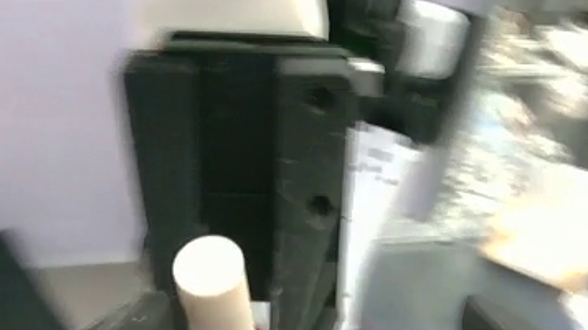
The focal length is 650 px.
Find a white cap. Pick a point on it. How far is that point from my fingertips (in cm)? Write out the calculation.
Where the fingertips would meet: pixel (315, 305), depth: about 14.9 cm
White cap: pixel (208, 264), depth: about 13.9 cm
Forward = object depth - fingertip depth = 13.9 - 14.9 = -1.0 cm
Right of the fingertips: about -2.3 cm
Down from the fingertips: about -1.0 cm
Distance = sqrt(forward^2 + right^2 + down^2) = sqrt((-1.0)^2 + (-2.3)^2 + (-1.0)^2) = 2.7 cm
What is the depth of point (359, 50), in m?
0.319
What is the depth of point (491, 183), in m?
1.003
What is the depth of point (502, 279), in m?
0.889
